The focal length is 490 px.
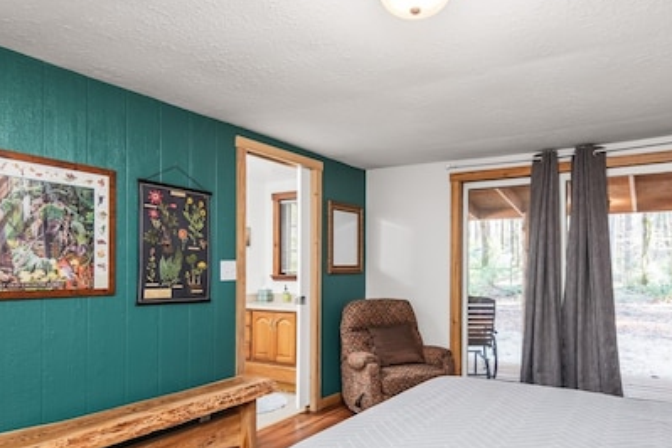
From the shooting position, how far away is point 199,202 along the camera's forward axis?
355 cm

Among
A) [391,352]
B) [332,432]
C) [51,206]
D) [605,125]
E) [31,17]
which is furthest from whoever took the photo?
[391,352]

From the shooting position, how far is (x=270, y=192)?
247 inches

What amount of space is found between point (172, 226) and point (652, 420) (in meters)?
2.95

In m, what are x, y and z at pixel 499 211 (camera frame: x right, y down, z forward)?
(1.62, -0.12, 4.69)

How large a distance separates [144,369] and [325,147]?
235 centimetres

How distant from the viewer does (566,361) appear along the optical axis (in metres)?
3.95

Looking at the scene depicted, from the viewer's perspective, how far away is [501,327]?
459cm

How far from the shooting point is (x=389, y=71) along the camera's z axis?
107 inches

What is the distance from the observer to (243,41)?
2.46 m

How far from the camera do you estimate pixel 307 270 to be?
15.2 ft

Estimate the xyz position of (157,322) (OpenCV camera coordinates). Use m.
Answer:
(-1.13, 0.65, 3.25)

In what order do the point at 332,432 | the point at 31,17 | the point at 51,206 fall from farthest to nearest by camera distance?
1. the point at 51,206
2. the point at 31,17
3. the point at 332,432

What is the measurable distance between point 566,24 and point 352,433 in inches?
77.4

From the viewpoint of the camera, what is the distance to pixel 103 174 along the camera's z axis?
304cm

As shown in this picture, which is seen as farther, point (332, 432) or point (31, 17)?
point (31, 17)

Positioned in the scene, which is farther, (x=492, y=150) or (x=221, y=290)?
(x=492, y=150)

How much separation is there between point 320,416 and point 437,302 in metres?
1.58

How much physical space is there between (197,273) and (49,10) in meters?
1.75

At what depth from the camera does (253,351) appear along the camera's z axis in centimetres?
570

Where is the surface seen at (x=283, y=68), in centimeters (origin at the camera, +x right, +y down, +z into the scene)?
(-26, -82, 274)

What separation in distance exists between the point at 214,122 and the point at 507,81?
2069 millimetres

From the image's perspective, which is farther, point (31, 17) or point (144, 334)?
point (144, 334)
